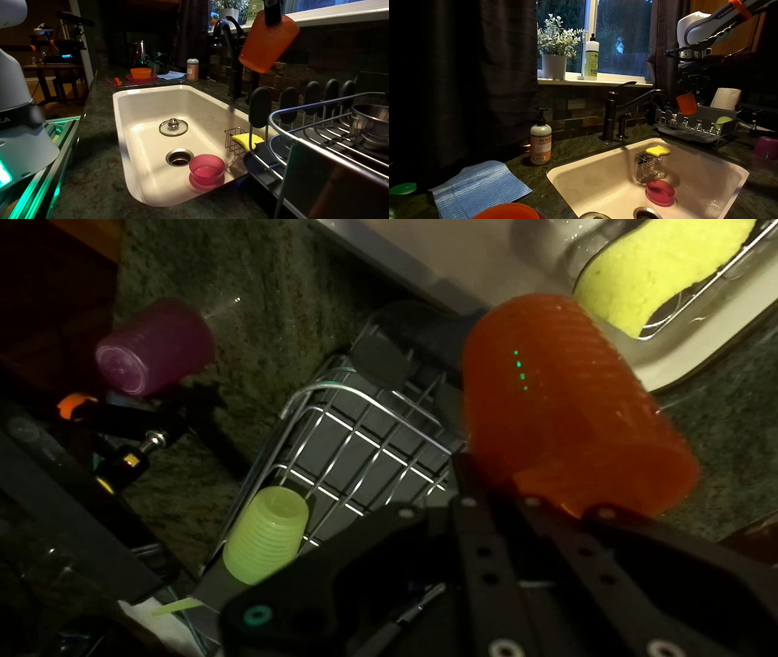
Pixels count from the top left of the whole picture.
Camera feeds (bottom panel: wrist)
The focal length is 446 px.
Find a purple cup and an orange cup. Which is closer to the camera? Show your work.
Purple cup: at (156, 346), depth ~ 39.5 cm
Orange cup: at (560, 383), depth ~ 14.3 cm
Comparison: 14.3 < 39.5
Answer: orange cup
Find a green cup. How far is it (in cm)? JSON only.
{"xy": [267, 535], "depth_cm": 43.5}
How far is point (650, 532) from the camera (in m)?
0.112
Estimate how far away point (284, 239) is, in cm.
37.3
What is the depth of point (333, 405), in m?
0.415
